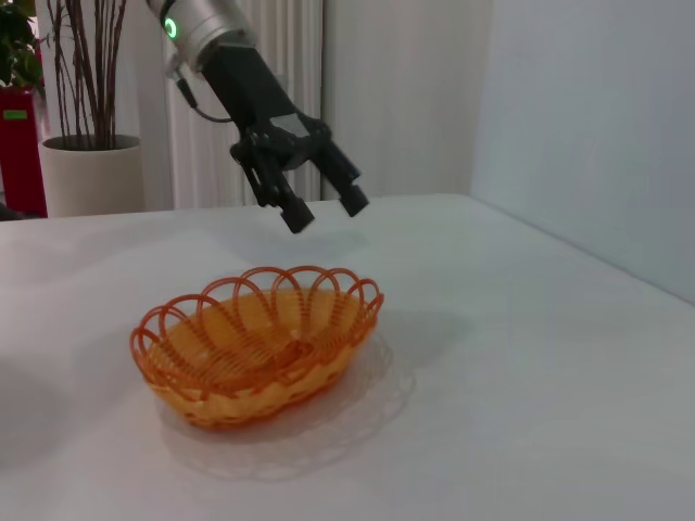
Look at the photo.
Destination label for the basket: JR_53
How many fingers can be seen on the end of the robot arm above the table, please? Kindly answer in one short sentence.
There are two fingers visible.

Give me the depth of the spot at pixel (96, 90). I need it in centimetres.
209 cm

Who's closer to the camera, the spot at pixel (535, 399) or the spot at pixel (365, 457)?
the spot at pixel (365, 457)

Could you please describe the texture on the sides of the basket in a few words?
A woven, wicker-like texture

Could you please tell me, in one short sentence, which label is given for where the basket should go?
The basket should go to JR_53.

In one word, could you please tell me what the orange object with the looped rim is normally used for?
Storage

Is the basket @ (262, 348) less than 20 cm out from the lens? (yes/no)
no

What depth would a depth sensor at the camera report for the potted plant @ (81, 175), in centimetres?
200 cm

